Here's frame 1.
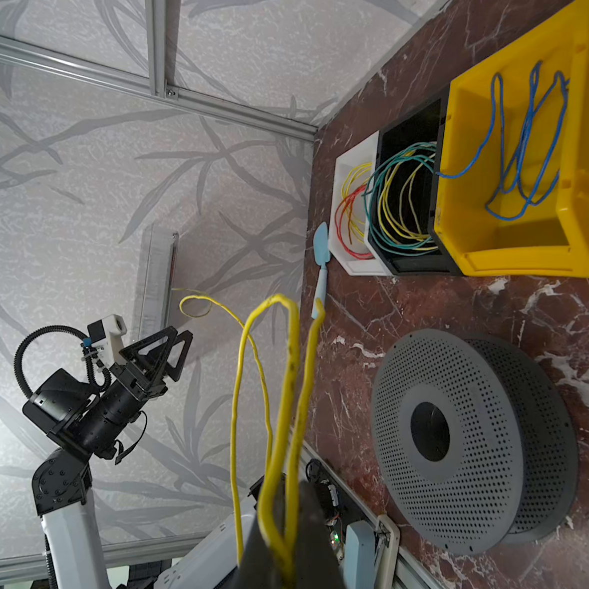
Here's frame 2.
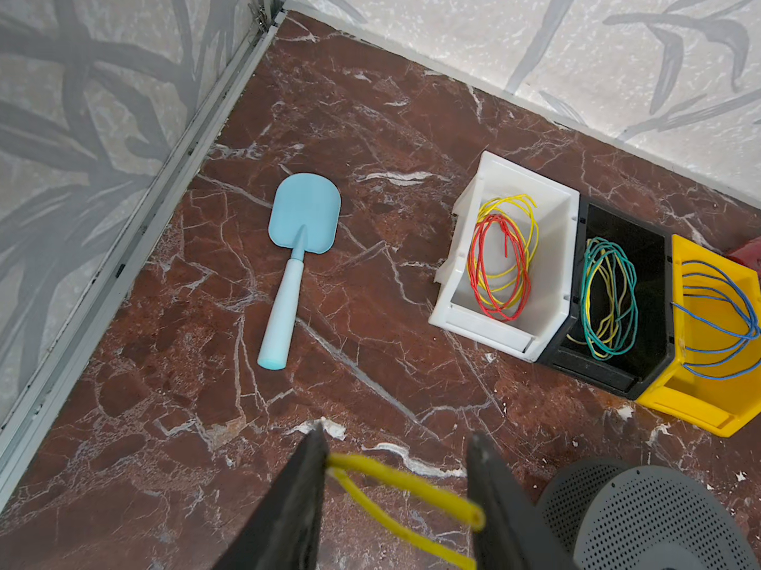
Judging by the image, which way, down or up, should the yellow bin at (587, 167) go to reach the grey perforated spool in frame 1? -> down
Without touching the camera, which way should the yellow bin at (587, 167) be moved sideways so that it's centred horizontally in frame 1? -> left
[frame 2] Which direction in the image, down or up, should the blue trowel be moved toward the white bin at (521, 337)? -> down
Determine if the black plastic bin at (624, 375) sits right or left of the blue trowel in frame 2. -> right
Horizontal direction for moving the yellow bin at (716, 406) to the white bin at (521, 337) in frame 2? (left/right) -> left
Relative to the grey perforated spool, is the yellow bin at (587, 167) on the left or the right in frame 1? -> right
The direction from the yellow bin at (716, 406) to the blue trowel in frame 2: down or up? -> up
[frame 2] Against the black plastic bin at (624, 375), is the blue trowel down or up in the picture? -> up
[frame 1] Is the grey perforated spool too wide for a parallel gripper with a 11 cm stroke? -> yes
